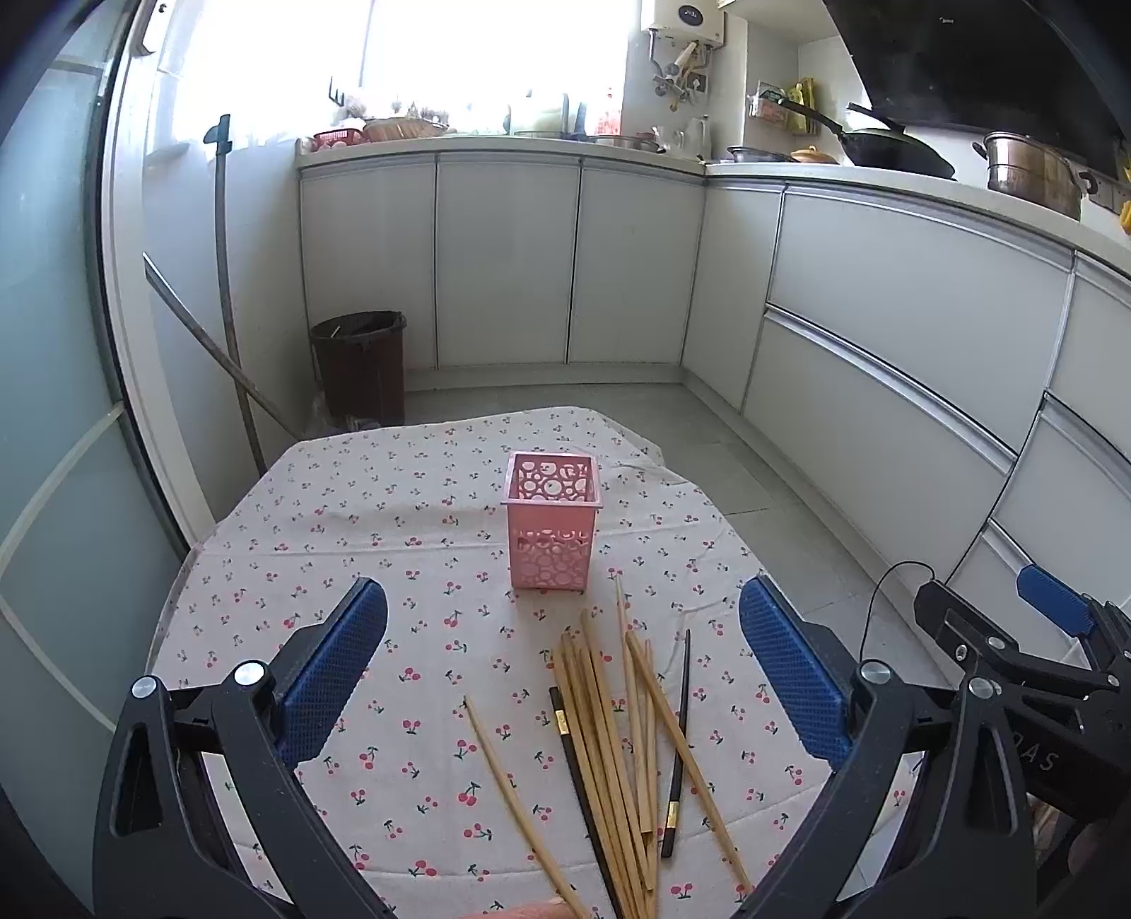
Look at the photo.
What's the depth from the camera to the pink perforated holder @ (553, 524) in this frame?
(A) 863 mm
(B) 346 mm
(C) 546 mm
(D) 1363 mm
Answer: (B) 346 mm
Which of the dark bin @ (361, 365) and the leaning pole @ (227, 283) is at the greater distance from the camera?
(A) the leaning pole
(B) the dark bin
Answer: (B) the dark bin
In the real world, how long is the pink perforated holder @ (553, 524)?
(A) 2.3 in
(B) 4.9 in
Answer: (B) 4.9 in
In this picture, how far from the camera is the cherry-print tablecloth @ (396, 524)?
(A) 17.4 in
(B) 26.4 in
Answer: (A) 17.4 in
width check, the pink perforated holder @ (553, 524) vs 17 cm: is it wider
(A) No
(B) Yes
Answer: (A) No
